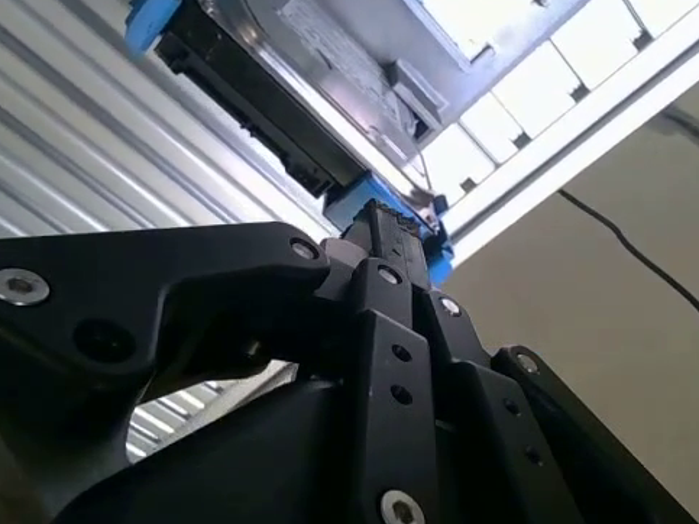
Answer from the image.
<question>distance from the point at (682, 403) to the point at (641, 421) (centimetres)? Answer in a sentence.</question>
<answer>The vector from the point at (682, 403) to the point at (641, 421) has a length of 12.1 cm.</answer>
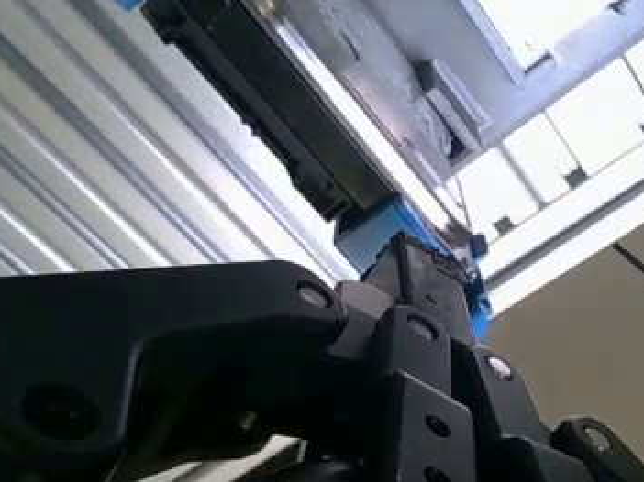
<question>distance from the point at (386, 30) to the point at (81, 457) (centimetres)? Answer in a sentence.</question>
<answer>The vector from the point at (386, 30) to the point at (81, 457) has a length of 26.1 cm.</answer>
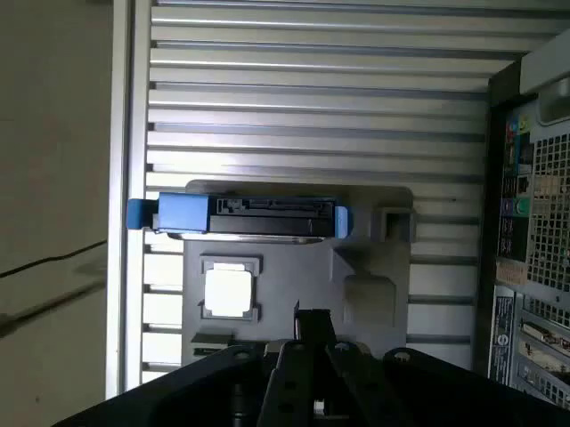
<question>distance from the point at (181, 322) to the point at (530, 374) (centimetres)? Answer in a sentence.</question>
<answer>The vector from the point at (181, 322) to the point at (530, 374) has a length of 30.9 cm.</answer>
